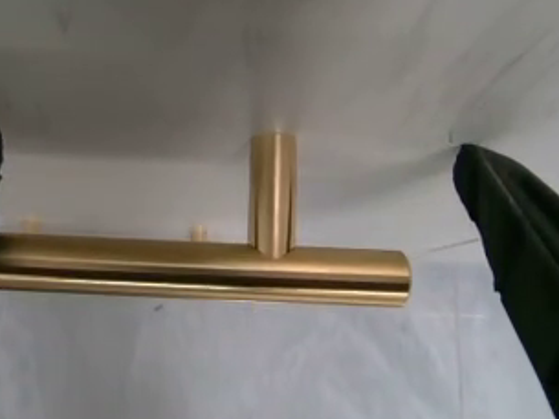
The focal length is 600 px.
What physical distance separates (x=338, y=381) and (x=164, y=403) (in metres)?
0.147

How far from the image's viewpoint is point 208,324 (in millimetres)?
512

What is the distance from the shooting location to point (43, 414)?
48.2 centimetres

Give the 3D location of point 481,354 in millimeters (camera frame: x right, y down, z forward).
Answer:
(170, 123, 554)

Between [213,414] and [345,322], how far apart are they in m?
0.135

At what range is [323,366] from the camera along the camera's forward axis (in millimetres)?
527

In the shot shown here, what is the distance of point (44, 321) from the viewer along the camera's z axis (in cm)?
49.0

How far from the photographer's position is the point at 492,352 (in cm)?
55.6

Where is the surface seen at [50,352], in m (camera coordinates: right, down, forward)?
(-0.192, 0.120, 0.488)

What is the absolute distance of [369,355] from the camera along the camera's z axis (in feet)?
1.755

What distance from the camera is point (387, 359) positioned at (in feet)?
1.764

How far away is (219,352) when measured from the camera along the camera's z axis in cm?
51.2

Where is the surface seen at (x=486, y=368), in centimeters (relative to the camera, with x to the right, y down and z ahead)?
(17.4, 13.6, 55.4)

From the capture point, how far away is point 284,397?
0.519 m
